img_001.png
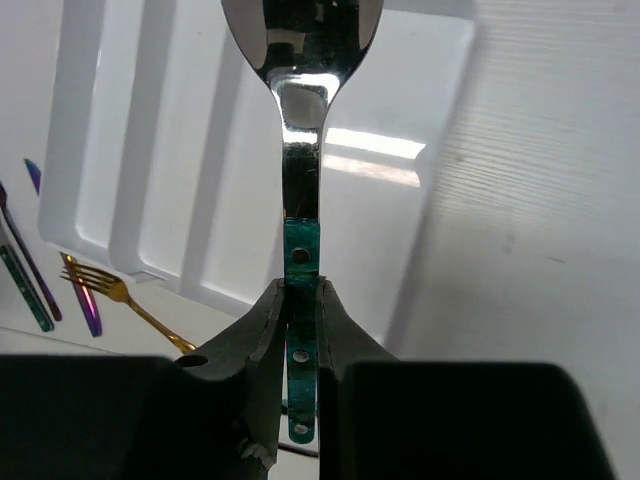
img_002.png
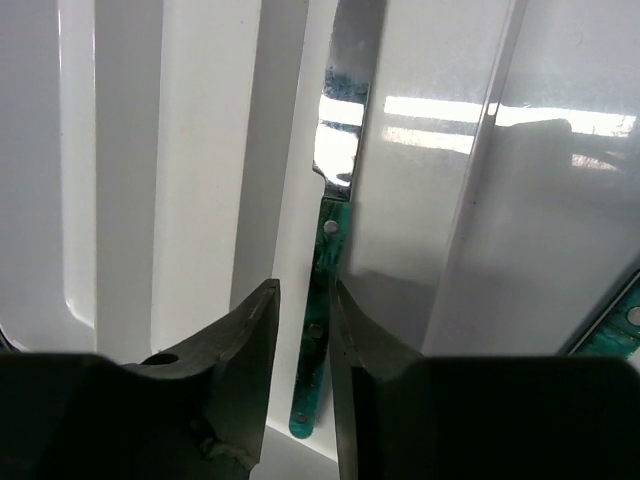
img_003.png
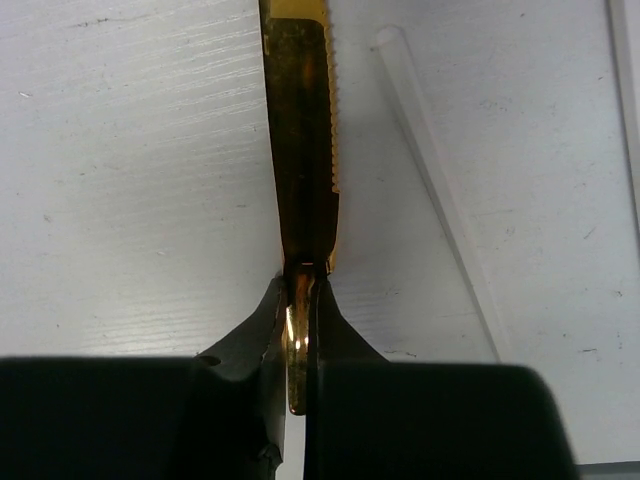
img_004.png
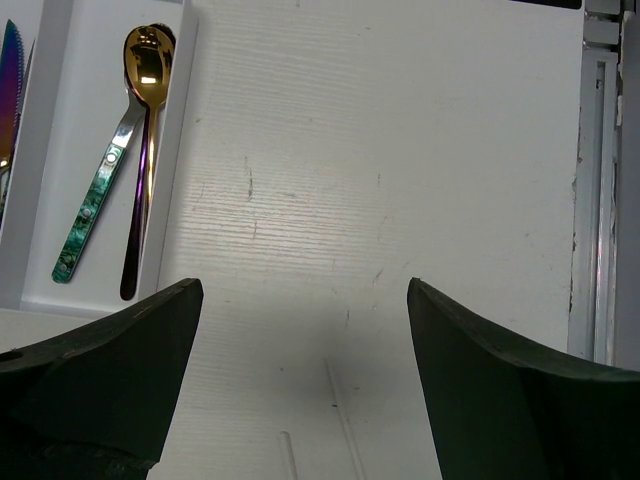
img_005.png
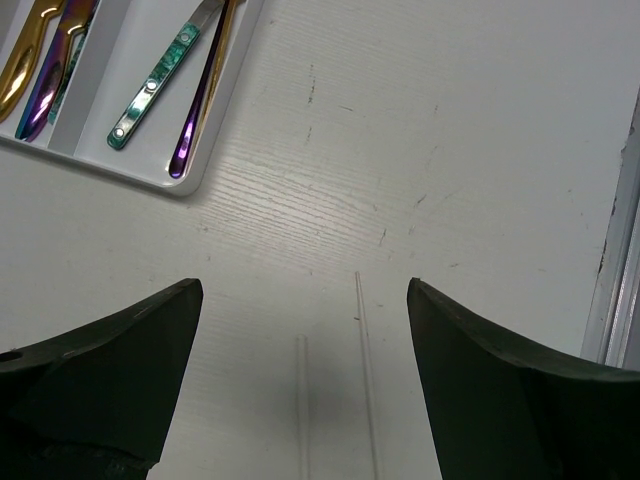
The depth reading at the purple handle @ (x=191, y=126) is 31.1 centimetres.
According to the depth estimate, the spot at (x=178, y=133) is 31.3 centimetres from the camera.
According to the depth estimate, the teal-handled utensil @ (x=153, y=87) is 30.5 centimetres from the camera.
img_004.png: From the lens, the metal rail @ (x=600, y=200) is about 35.2 centimetres away.
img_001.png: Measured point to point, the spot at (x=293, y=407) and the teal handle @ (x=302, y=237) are 6.5 centimetres apart.
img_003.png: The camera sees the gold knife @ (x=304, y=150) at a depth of 10.9 centimetres.
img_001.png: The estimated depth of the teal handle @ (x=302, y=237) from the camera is 12.7 centimetres.
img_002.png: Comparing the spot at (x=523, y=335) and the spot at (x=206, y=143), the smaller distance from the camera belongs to the spot at (x=523, y=335).
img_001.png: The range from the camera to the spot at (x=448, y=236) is 29.3 centimetres.
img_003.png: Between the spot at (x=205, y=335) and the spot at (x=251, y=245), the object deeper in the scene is the spot at (x=205, y=335).
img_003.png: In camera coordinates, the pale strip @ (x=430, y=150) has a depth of 11.4 centimetres.
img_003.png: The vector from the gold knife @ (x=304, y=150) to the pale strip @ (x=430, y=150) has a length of 3.7 centimetres.
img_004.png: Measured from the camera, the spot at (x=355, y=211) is 32.3 centimetres away.
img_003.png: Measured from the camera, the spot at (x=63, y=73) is 10.0 centimetres away.
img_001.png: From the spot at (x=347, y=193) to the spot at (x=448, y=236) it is 8.4 centimetres.
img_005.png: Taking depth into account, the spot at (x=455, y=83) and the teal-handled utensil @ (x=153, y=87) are 24.9 centimetres apart.
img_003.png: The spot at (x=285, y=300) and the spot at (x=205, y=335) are 6.4 centimetres apart.
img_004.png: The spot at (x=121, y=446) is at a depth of 9.2 centimetres.
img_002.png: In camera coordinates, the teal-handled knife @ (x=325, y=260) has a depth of 15.8 centimetres.
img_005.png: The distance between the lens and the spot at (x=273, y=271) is 31.4 centimetres.
